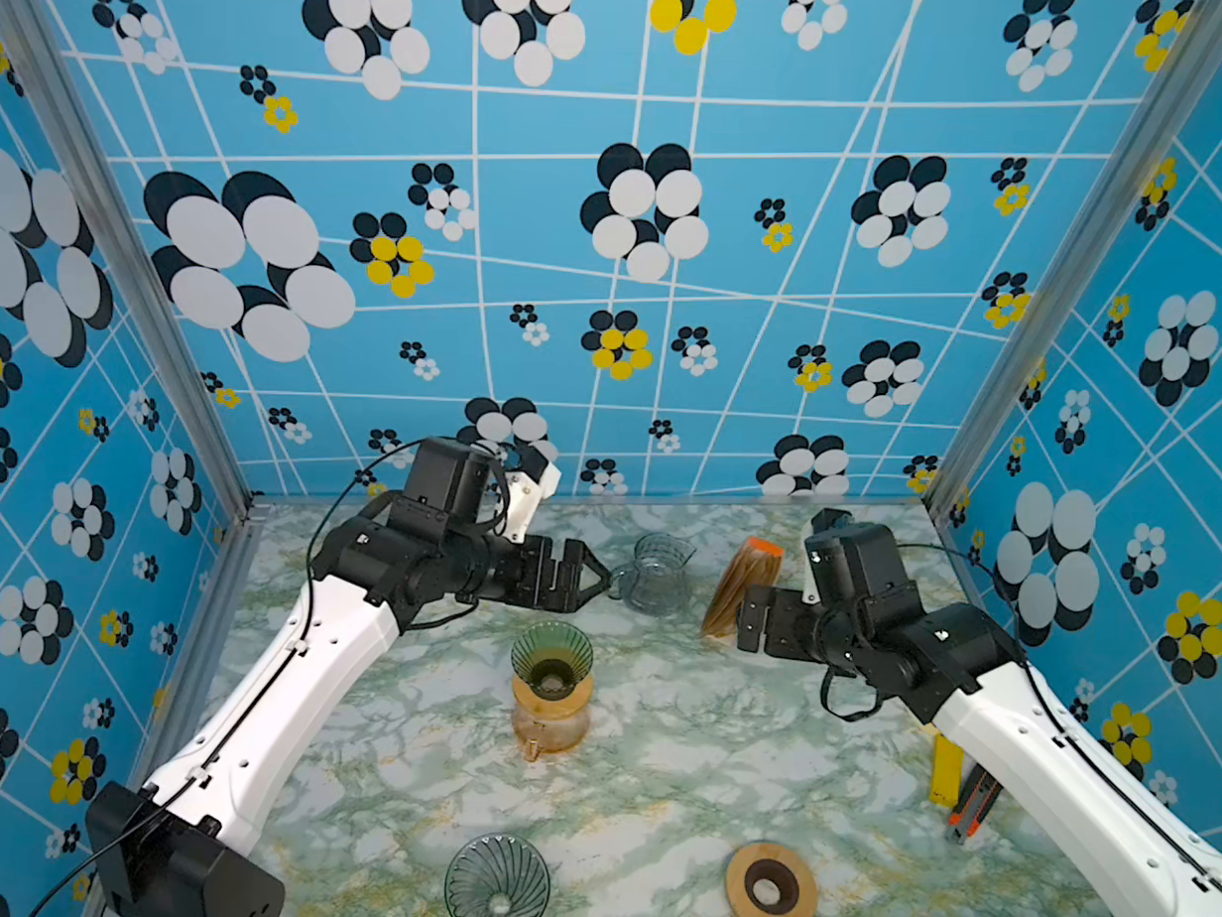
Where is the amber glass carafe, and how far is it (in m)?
(541, 723), 0.887 m
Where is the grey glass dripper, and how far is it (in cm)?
(497, 887), 82.2 cm
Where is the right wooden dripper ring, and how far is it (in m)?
(770, 892), 0.835 m
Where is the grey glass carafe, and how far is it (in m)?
(657, 582), 1.033 m
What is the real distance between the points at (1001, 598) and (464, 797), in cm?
85.0
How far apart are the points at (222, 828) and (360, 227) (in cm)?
76.2
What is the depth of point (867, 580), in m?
0.569
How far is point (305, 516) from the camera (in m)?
1.210
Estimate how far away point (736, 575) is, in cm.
102.6
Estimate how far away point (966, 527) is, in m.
1.200
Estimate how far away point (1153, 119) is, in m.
0.792
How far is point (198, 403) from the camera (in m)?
1.086
